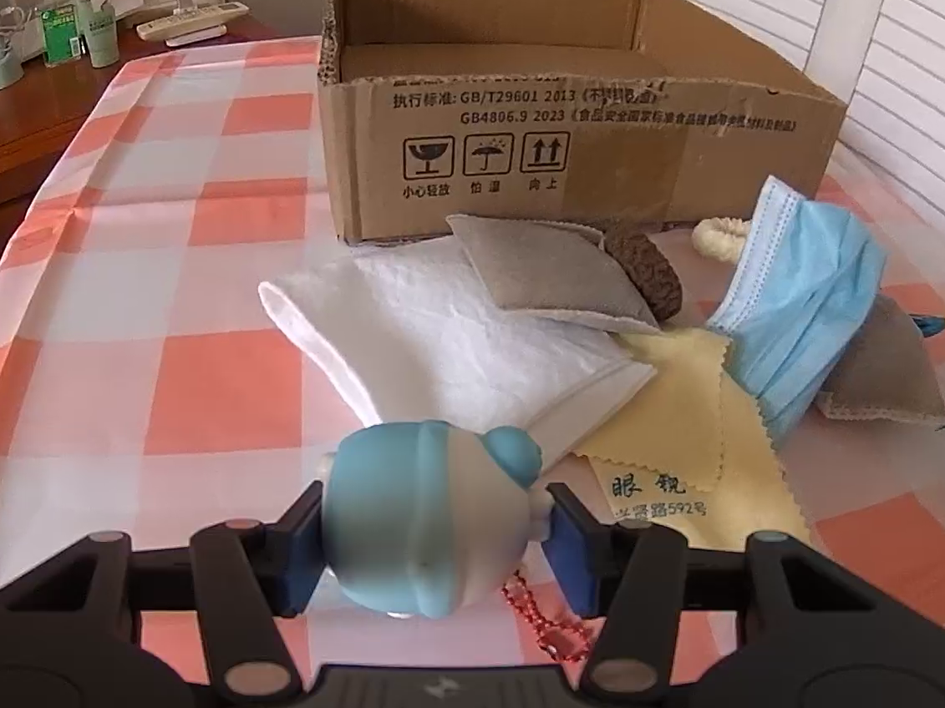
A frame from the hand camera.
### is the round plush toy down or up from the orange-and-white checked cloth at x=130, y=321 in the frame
down

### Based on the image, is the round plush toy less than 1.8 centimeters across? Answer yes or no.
no

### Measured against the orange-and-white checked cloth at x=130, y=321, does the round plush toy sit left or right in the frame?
right

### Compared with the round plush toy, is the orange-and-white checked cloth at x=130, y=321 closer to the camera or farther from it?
farther

